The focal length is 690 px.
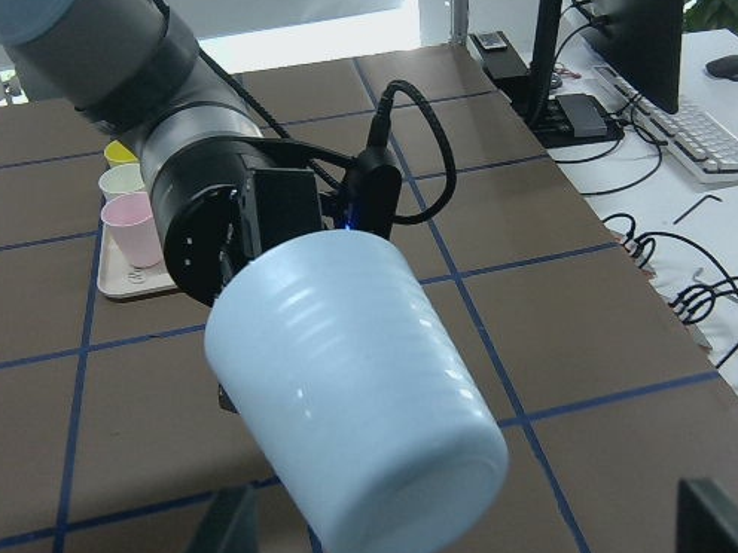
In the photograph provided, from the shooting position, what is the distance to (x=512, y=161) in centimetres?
112.5

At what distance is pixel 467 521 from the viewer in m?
0.219

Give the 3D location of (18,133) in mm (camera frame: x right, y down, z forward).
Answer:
(-641, -264, 1297)

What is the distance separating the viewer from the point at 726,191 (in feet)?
3.683

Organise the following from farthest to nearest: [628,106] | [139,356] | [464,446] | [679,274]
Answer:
[628,106], [679,274], [139,356], [464,446]

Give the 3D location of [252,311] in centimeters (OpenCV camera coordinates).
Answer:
(-3.8, 1.1, 23.2)

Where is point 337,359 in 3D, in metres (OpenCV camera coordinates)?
(-0.010, 0.025, 0.210)

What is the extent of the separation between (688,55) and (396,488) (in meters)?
1.577

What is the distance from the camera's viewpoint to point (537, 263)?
0.935m

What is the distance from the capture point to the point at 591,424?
29.07 inches

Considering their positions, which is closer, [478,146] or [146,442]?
[146,442]

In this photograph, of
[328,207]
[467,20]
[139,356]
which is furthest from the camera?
[467,20]

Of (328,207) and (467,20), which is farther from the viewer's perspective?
(467,20)

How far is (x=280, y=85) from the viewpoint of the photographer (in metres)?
1.376

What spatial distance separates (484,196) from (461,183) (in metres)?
0.050

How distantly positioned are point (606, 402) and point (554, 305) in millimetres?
156

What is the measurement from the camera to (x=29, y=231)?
3.501ft

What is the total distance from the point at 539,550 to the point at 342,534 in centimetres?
50.4

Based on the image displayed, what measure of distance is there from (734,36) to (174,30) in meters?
1.547

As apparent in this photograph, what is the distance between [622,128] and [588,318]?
59.5cm

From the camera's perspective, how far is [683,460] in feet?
2.287

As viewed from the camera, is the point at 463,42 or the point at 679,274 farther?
the point at 463,42

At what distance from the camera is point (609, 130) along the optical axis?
4.230ft
